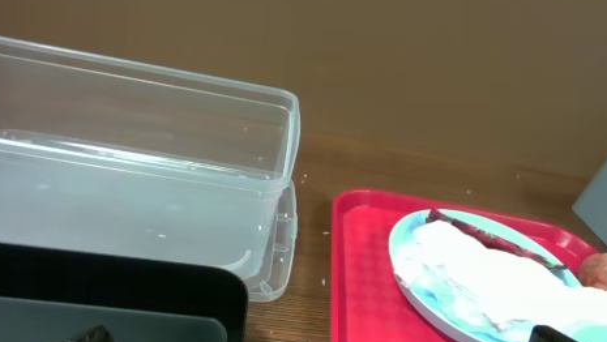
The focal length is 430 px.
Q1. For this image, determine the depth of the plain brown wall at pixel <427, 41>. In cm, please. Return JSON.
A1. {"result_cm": 56.3}

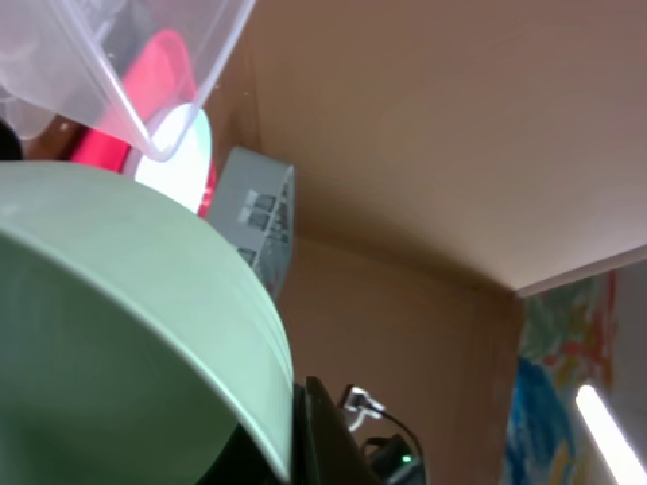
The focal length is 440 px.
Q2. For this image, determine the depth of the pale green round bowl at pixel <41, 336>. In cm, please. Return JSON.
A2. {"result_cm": 12.6}

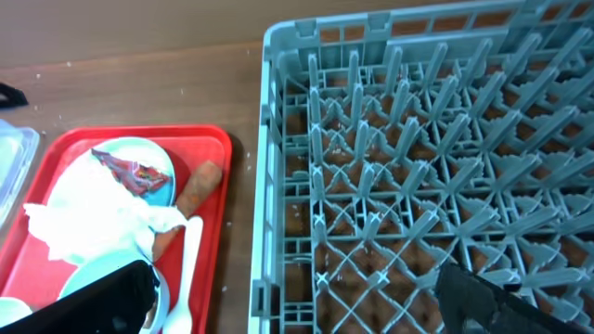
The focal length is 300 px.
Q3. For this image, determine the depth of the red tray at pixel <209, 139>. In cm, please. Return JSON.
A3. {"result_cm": 45.1}

